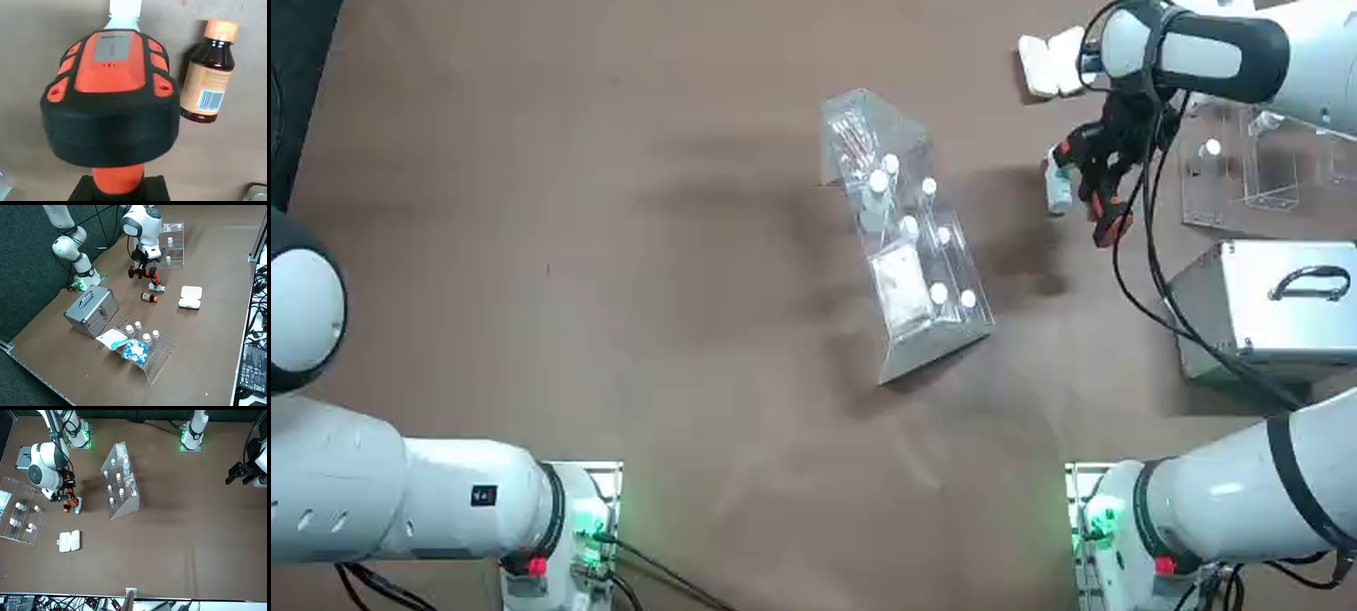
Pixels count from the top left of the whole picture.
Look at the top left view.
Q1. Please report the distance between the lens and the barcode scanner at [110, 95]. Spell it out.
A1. eight centimetres

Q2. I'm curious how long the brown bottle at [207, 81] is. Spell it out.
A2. ten centimetres

